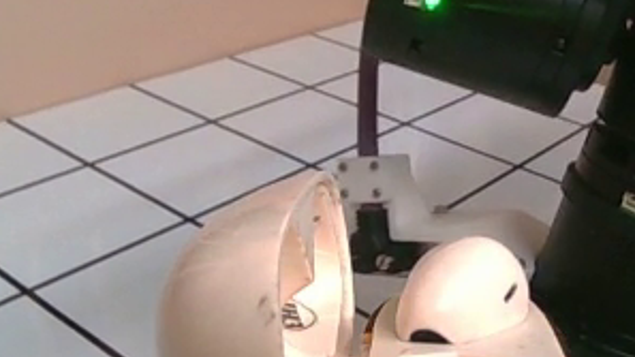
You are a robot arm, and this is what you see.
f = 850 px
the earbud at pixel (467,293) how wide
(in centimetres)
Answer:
About 1.5 centimetres.
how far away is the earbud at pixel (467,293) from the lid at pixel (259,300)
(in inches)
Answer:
About 1.2 inches.
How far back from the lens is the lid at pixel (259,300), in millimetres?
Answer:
About 68 millimetres.
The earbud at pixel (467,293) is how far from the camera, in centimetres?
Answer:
About 9.4 centimetres.
